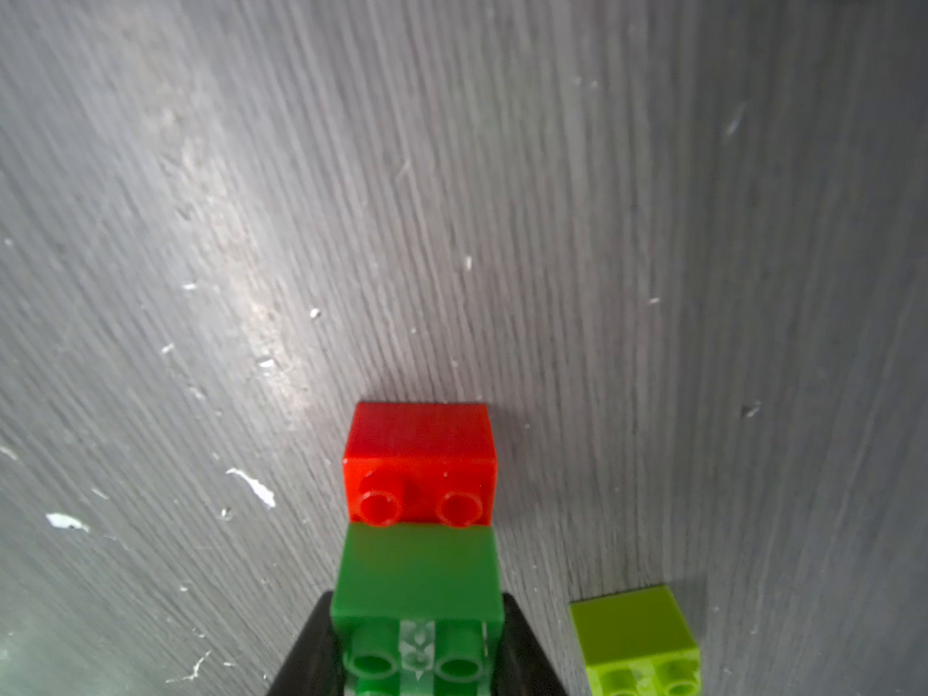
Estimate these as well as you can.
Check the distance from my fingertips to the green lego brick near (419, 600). The Euclidean distance from the gripper fingertips to the green lego brick near (419, 600) is 2.0cm.
